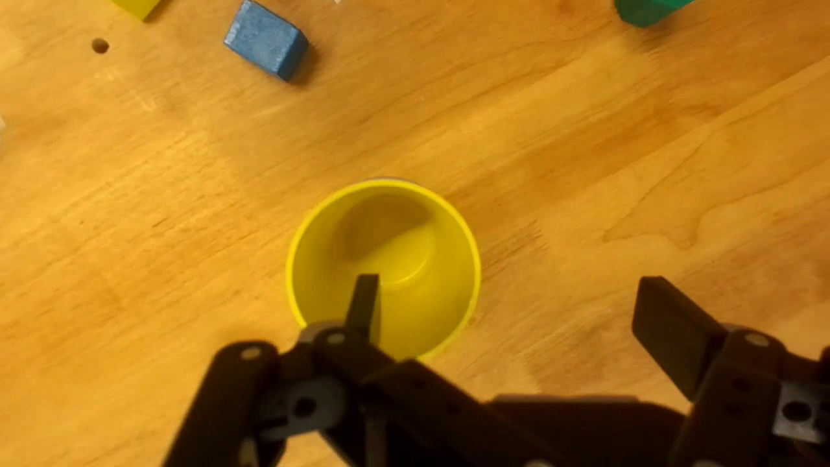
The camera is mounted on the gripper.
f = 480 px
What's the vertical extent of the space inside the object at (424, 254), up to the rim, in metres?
0.100
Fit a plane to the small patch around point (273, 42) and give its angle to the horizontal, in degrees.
0
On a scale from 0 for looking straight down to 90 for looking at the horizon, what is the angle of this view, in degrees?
8
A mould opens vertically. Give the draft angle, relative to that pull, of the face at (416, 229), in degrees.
87
